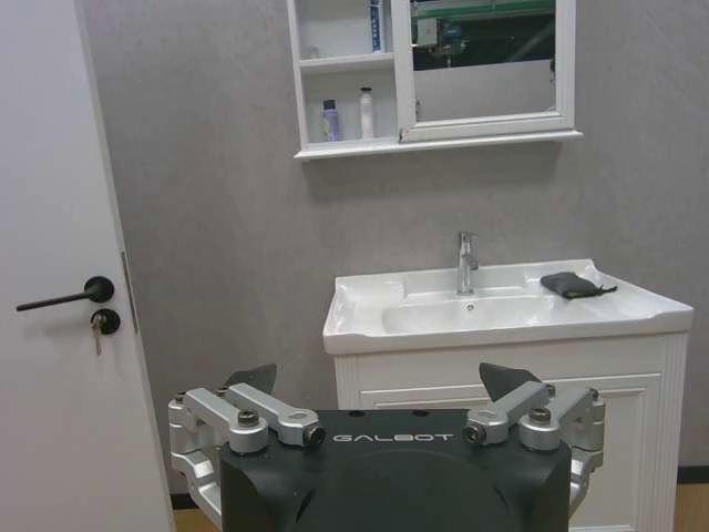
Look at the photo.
From the lens, the spot at pixel <659, 226> is about 122.7 centimetres away.
Between the dark cap seen at <366, 89> and the spot at pixel <294, 334>, the nearer to the camera turns out to be the dark cap seen at <366, 89>.
Measured from the camera, the spot at pixel <355, 51> sits behind the spot at pixel <39, 190> by 40.5 centimetres.
Relative to the camera, the spot at pixel <437, 262> sits at a depth of 127.3 centimetres.
The distance from the camera to the spot at pixel <602, 377> comes out to 89.1 centimetres.
From the viewpoint of this photo, the spot at pixel <682, 275> is 125.0 centimetres away.
The spot at pixel <294, 334> and the dark cap seen at <366, 89> are 72.5 centimetres apart.
